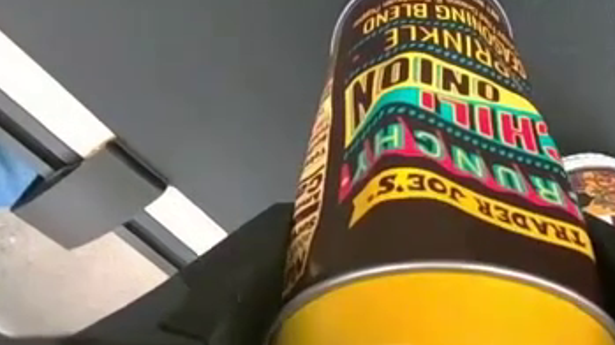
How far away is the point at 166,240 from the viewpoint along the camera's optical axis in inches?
8.58

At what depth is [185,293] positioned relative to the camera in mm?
73

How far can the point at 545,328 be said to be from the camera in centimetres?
6.2

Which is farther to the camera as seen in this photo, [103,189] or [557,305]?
[103,189]

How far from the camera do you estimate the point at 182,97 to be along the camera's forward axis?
17.6 cm

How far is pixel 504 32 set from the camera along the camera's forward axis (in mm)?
117

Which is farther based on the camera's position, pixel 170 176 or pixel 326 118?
pixel 170 176

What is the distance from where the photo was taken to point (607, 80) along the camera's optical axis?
0.149 metres

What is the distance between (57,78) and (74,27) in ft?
0.065

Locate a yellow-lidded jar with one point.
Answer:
(443,259)

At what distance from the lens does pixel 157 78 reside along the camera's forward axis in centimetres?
17.2

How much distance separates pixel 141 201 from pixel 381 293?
0.502 feet

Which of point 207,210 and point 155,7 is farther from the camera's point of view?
point 207,210

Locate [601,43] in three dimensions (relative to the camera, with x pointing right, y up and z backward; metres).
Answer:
(0.079, 0.035, -0.142)

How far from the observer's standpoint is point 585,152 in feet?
0.543

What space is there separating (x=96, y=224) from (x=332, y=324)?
161 millimetres

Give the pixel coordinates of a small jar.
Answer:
[614,203]

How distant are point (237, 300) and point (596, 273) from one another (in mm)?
47

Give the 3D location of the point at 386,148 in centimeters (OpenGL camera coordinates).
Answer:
(1.2, 0.3, -8.2)
